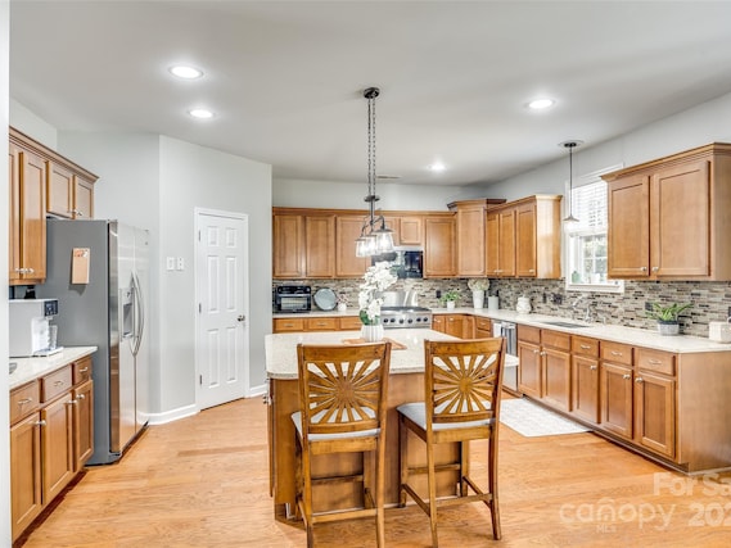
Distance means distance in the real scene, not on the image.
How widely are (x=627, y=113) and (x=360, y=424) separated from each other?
3.30 meters

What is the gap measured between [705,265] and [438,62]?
7.64ft

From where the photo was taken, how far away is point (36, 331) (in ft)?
9.68

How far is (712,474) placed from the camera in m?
3.19

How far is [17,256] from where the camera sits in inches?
113

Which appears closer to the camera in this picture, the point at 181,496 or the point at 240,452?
the point at 181,496

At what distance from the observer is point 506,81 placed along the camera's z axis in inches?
125

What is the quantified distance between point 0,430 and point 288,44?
7.45ft

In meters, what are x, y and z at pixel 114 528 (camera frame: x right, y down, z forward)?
(-1.38, 1.40, 2.63)

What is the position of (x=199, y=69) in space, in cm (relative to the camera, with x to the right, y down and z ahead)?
(-105, -129, 301)

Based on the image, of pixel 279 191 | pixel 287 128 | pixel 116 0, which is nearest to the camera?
pixel 116 0

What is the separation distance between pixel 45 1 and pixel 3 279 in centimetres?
143

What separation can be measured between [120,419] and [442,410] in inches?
98.4

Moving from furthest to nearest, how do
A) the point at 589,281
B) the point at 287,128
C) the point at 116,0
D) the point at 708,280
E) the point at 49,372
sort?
the point at 589,281, the point at 287,128, the point at 708,280, the point at 49,372, the point at 116,0

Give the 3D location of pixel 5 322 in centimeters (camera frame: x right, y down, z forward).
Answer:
(-134, 18, 178)

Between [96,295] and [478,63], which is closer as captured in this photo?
[478,63]

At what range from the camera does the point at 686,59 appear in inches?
111

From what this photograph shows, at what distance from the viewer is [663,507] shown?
2768 mm

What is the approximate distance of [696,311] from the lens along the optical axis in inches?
144

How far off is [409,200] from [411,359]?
4476mm

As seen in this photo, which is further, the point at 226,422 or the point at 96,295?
the point at 226,422

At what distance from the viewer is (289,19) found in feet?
7.92

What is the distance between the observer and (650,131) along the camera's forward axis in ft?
13.4
